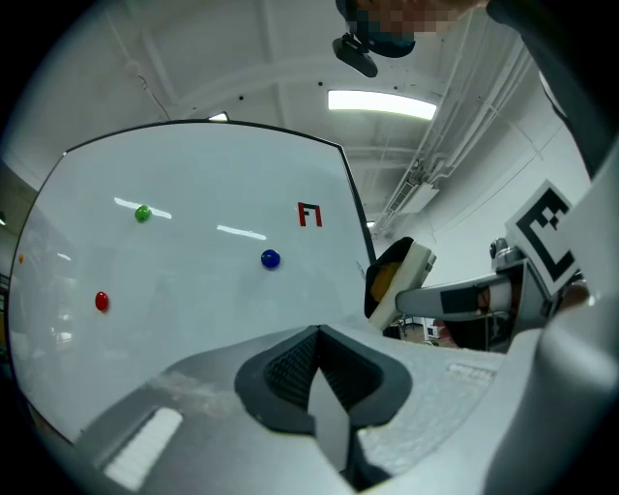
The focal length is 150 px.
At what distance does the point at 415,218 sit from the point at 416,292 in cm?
404.7

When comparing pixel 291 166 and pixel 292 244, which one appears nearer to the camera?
pixel 292 244

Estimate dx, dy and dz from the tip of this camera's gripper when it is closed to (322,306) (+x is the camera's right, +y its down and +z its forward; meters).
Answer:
(0.005, 0.038, 0.123)

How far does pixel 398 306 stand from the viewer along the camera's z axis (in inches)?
5.34

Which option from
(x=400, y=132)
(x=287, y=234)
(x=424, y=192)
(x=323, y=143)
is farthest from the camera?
(x=424, y=192)

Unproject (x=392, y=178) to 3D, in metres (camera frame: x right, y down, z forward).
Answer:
(1.631, -1.558, 2.693)

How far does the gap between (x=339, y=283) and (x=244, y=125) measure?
0.502m

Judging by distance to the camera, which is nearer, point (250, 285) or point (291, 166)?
point (250, 285)

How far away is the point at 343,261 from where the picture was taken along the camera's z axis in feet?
0.914

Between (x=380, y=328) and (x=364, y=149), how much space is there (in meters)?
2.624

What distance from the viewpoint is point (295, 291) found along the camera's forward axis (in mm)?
226

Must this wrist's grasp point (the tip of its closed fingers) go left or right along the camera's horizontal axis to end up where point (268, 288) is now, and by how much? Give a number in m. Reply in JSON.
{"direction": "left", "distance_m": 0.078}

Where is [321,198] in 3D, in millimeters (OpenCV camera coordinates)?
(15, -119, 315)

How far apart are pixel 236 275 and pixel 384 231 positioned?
4.832m

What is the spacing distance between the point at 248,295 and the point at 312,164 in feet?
1.125

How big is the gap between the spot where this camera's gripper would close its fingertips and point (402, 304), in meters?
0.084

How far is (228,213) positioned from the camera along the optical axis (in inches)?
8.93

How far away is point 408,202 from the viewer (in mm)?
2563

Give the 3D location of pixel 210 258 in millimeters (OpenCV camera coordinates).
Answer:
(-158, 10, 193)

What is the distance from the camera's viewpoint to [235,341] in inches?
6.69

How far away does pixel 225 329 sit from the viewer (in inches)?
6.73

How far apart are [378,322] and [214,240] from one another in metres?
0.260

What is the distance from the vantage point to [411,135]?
1.831 meters

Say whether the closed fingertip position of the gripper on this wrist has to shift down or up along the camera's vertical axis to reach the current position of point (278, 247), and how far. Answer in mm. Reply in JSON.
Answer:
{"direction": "up", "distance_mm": 62}

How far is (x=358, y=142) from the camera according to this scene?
2081mm

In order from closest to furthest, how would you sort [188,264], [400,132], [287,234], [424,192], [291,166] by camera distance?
[188,264], [287,234], [291,166], [400,132], [424,192]

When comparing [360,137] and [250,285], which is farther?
[360,137]
